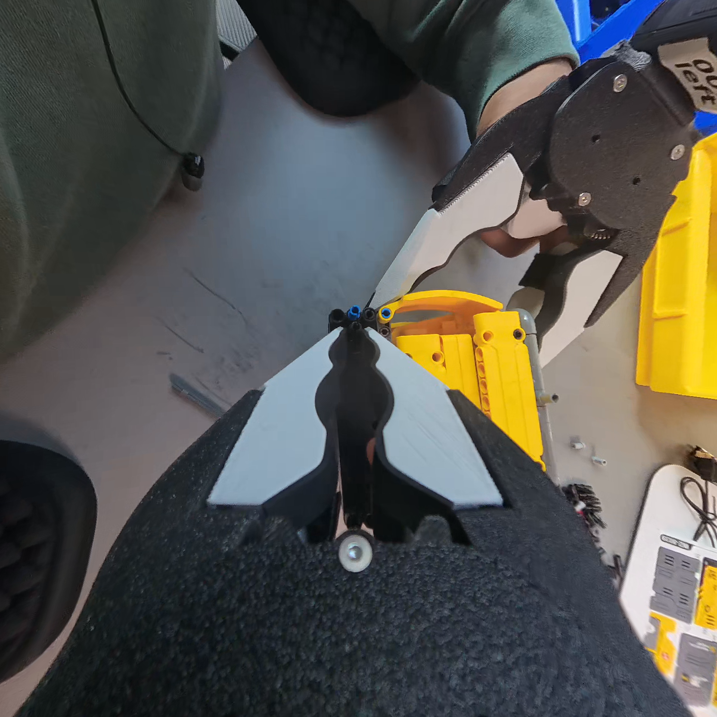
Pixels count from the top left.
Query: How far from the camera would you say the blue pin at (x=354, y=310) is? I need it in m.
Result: Roughly 0.15 meters.
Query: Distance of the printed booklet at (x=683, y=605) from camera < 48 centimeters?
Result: Yes.
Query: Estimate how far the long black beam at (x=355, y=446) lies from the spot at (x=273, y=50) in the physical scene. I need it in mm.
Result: Roughly 292 millimeters.
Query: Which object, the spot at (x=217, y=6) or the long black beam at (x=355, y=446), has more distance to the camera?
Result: The spot at (x=217, y=6).
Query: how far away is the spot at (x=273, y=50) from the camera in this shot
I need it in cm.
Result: Roughly 23 centimeters.
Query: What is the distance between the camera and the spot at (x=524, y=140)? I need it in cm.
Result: Roughly 14 centimeters.
